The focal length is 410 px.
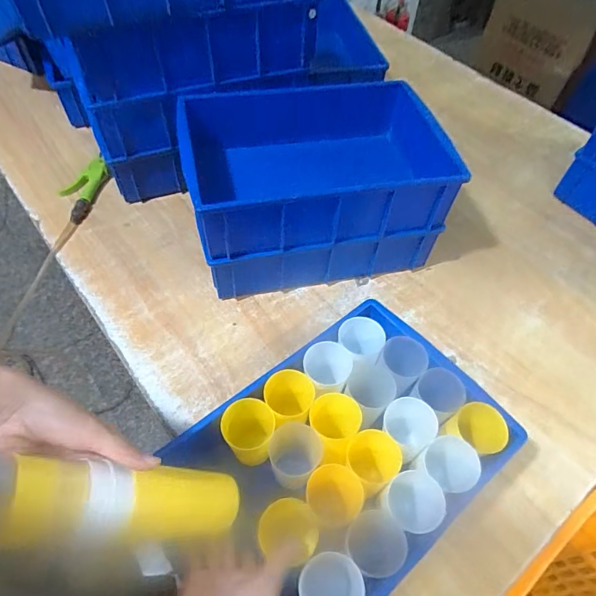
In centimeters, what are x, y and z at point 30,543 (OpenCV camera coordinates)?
(-18.3, 16.8, 26.9)

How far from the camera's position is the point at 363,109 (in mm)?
763

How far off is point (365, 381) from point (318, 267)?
0.737ft

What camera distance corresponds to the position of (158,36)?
68.1cm

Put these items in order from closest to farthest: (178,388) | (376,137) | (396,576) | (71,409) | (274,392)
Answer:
(71,409)
(396,576)
(274,392)
(178,388)
(376,137)

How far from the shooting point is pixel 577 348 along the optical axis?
2.241ft

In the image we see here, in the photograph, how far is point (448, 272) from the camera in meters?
0.771

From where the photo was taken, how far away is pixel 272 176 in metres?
0.845

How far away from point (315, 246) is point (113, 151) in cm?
39.8

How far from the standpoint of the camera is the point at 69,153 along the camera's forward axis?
886 millimetres

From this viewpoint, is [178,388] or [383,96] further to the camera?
[383,96]

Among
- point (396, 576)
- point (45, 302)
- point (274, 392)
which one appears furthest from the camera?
point (45, 302)

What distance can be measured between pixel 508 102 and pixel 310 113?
2.085 feet

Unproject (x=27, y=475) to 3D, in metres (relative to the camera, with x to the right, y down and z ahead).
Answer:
(-0.189, 0.124, 0.279)

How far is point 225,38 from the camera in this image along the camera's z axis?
72.2 cm

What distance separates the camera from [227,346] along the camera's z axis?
0.662 meters

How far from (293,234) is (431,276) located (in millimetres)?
296

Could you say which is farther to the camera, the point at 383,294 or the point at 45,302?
the point at 45,302

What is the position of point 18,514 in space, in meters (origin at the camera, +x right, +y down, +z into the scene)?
(-0.191, 0.148, 0.271)

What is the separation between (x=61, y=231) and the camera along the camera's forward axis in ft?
2.554

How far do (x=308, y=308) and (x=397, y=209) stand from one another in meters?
0.214

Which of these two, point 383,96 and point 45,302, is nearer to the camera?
point 383,96

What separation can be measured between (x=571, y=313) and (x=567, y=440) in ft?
0.761
